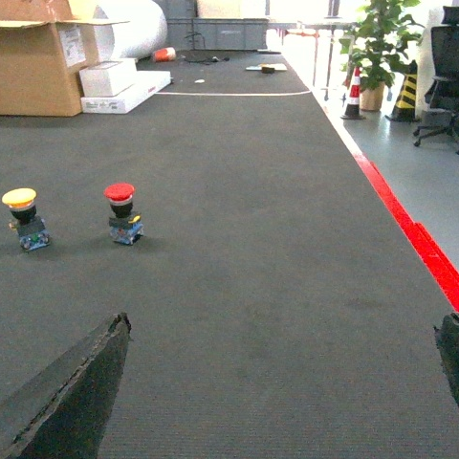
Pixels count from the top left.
If the gripper were to line up with the dark conveyor belt located at (283, 306), would it shift left or right?
[a] left [b] right
[b]
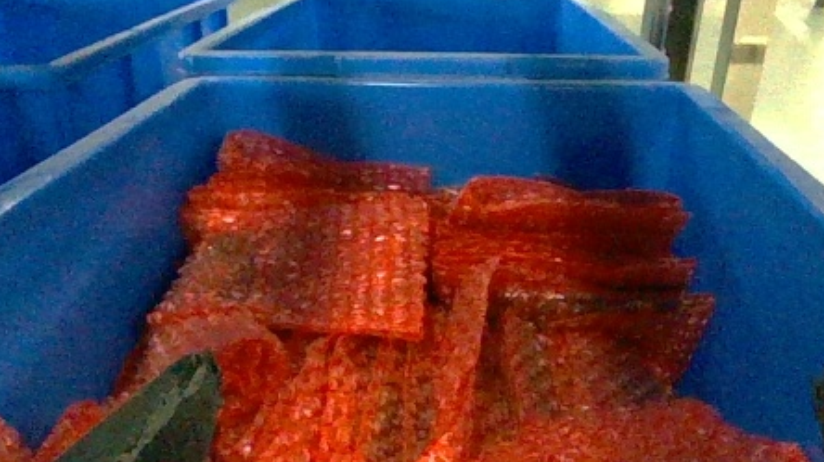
If the gripper were to line up with the big blue bin located at (10, 310), would it shift left or right?
[a] left [b] right
[a]
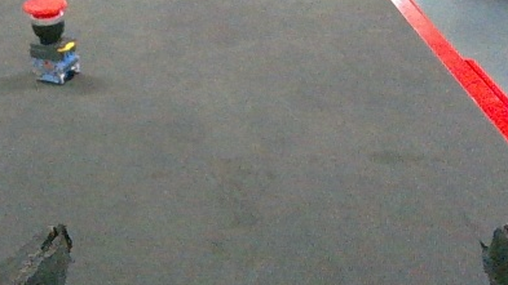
If the gripper were to line up with the dark conveyor belt located at (274, 179), would it shift left or right?
[a] right [b] left
[a]
